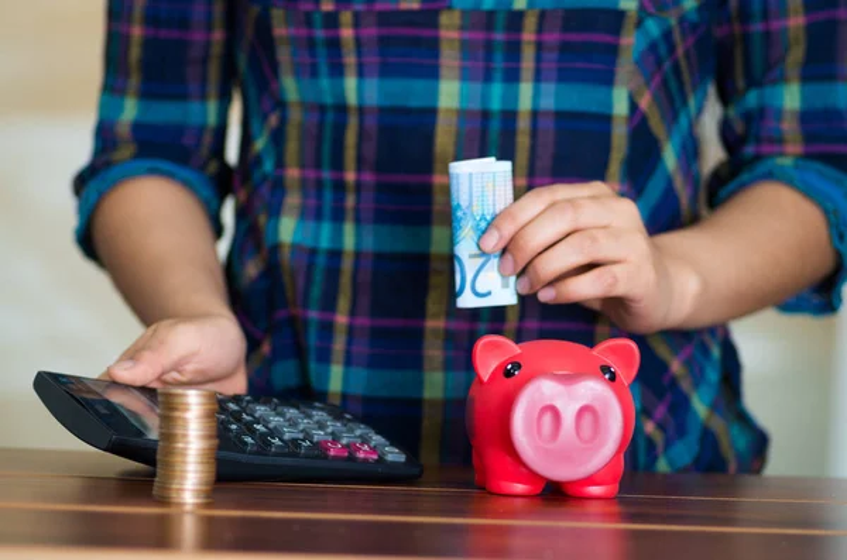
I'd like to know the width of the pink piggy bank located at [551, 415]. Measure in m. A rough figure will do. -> I'd put it at 0.07 metres.
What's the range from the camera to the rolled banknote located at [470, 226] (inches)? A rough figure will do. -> About 35 inches.
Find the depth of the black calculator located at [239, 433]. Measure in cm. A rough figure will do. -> 81 centimetres, roughly.
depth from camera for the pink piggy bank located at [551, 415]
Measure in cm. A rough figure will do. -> It's 77 centimetres away.
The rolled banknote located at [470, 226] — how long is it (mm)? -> About 73 millimetres, I think.
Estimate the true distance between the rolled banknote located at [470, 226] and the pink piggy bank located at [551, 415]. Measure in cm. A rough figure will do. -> My estimate is 15 centimetres.
